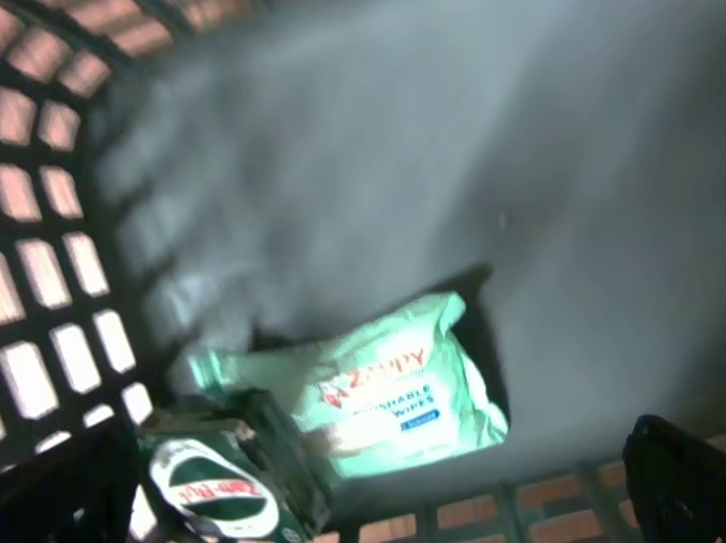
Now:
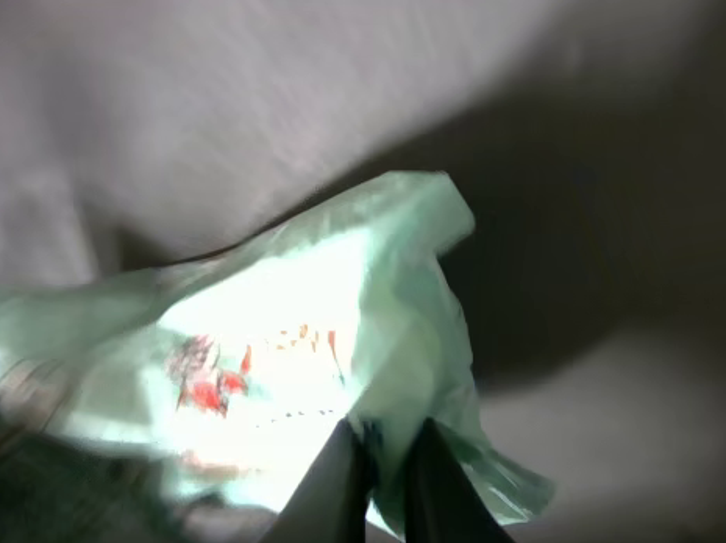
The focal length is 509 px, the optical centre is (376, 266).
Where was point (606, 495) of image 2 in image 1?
[537, 455]
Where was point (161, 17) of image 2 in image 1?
[334, 199]
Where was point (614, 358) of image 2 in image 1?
[534, 369]
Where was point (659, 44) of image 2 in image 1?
[541, 225]
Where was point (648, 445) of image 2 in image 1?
[556, 422]
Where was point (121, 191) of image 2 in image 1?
[292, 274]
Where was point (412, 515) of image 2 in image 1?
on the gripper
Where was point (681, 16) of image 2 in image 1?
[548, 216]
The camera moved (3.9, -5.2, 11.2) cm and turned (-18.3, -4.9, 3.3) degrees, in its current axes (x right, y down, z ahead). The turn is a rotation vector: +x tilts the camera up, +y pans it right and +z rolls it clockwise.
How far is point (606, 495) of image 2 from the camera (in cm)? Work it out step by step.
Match in image 1: (537, 455)
Lens distortion: small
With the camera's turn undone = (537, 455) rotated by (18.3, 4.9, -3.3) degrees = (581, 277)
Disparity in y = 277 - 495 = -218 px
Pixels from centre = 277 - 266 = 11 px
Depth = (focal length * move down - pixels from centre * move ahead) / disparity = (509 * (-5.2) - 11 * 11.2) / (-218) = (-2646.8 - 123.2) / (-218) = -2770 / (-218) = 12.7 cm
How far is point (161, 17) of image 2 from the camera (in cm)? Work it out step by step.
Match in image 1: (334, 199)
Lens distortion: small
With the camera's turn undone = (334, 199) rotated by (18.3, 4.9, -3.3) degrees = (367, 22)
Disparity in x = 367 - 161 = 206 px
Pixels from centre = 367 - 376 = -9 px
Depth = (focal length * move right - pixels from centre * move ahead) / disparity = (509 * 3.9 - (-9) * 11.2) / 206 = (1985.1 - (-100.8)) / 206 = 2085.9 / 206 = 10.1 cm
